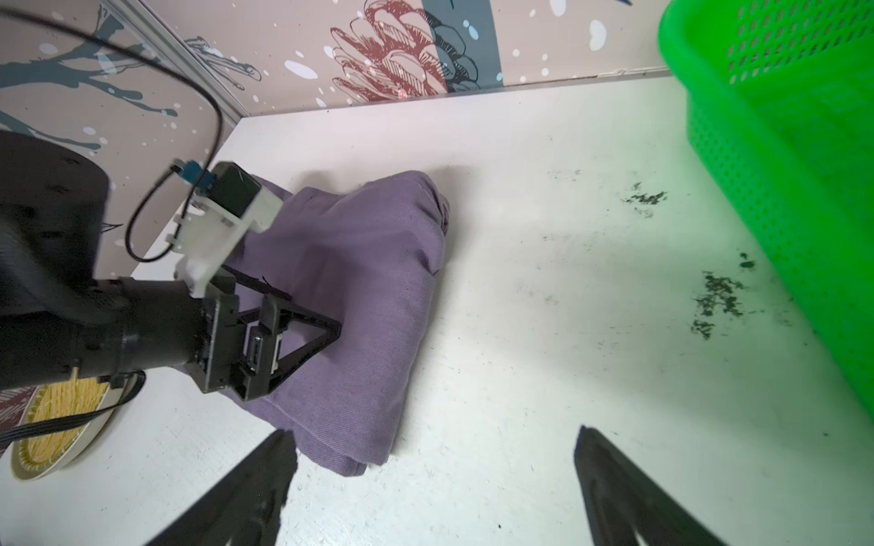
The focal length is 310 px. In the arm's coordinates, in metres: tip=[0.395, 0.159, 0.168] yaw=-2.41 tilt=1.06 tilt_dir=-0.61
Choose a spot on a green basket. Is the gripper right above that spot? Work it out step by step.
Green basket: at (772, 63)
Spot straight below the gripper: (517, 460)
Gap right in the picture ≈ 0.238 m
Gap up in the picture ≈ 0.250 m
Picture right, in the arm's axes = (cos(yaw), sin(yaw)) = (cos(-2.41), sin(-2.41)) = (-0.744, -0.668)
Picture up, in the arm's axes = (-sin(yaw), cos(yaw)) = (0.668, -0.744)
Move = gap right × picture right + gap up × picture up = 0.238 × (-0.744, -0.668) + 0.250 × (0.668, -0.744) = (-0.010, -0.345) m
Target = tip + move = (0.395, 0.159) + (-0.010, -0.345) = (0.385, -0.186) m
Length of the move = √((-0.010)² + (-0.345)²) = 0.345 m
Lined up (within 0.02 m)? 0.345 ≥ 0.02, so no
